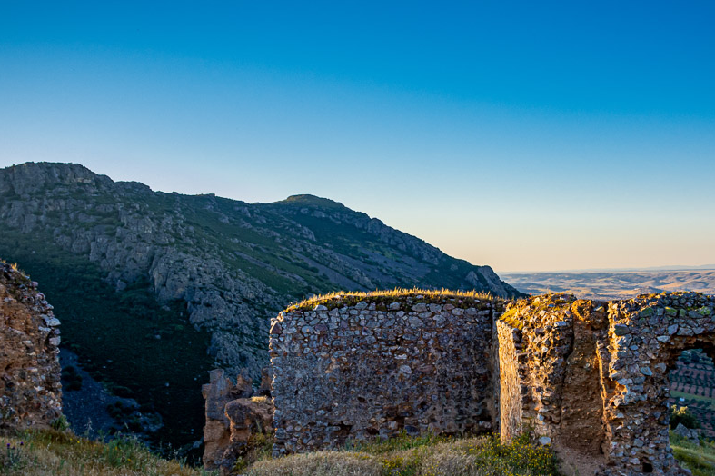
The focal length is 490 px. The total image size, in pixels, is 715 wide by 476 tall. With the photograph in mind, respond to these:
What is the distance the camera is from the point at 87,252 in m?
55.2

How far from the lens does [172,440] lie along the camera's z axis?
31.7 meters

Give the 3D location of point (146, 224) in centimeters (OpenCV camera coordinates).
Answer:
(-2424, -134, 6156)

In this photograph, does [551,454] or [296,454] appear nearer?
[551,454]

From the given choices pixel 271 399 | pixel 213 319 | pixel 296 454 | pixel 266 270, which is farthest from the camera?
pixel 266 270

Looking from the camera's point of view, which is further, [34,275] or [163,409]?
[34,275]

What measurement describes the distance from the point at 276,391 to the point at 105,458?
3.70 metres

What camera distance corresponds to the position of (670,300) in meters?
7.00

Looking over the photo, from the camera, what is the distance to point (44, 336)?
11.5 meters

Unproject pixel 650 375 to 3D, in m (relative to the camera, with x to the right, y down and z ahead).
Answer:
(4.52, 2.13, 6.85)

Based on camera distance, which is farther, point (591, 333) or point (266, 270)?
point (266, 270)

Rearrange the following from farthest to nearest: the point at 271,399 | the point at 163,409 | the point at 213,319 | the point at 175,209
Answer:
the point at 175,209, the point at 213,319, the point at 163,409, the point at 271,399

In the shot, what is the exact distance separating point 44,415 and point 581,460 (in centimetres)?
1087

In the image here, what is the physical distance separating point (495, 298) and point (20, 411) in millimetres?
10424

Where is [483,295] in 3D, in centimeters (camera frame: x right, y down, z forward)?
(317, 146, 1170)

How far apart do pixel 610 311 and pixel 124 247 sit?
55.6m

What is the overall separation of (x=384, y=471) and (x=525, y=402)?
9.08 ft

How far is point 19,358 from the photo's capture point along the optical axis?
1107 centimetres

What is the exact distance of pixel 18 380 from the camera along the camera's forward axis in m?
11.0

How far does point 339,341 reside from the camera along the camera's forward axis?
11.3m

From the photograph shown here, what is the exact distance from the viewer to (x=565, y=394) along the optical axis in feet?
25.8

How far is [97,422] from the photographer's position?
3205 centimetres

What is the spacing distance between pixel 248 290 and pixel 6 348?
43.2 m
